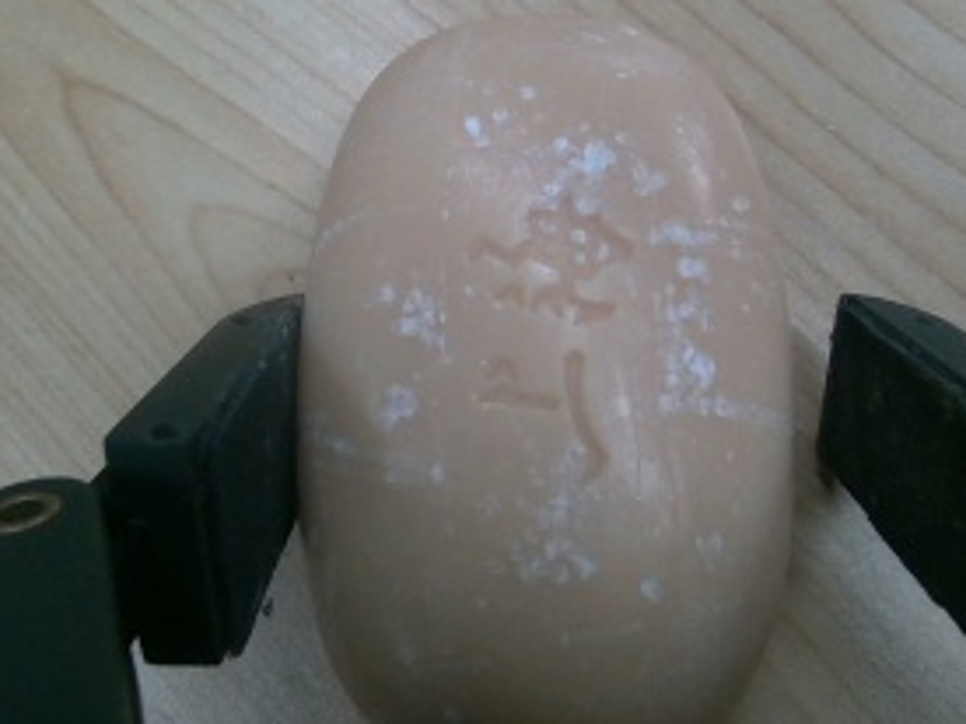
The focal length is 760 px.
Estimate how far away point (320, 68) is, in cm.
11.8
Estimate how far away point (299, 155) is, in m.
0.115
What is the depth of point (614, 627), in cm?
6.5
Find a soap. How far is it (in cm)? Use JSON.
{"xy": [547, 428], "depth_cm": 6.8}
